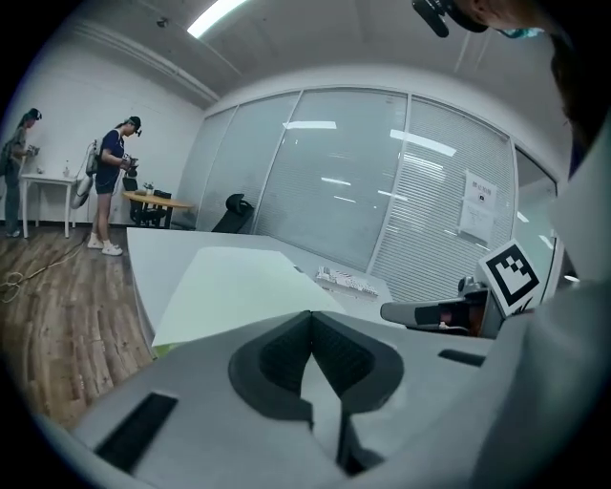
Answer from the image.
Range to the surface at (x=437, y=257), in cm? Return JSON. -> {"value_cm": 79.8}
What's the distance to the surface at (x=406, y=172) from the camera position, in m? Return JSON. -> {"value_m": 0.872}
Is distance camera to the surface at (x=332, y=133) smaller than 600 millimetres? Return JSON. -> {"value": false}
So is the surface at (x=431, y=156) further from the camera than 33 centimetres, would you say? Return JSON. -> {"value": true}
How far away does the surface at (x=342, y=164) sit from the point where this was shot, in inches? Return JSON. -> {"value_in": 41.0}
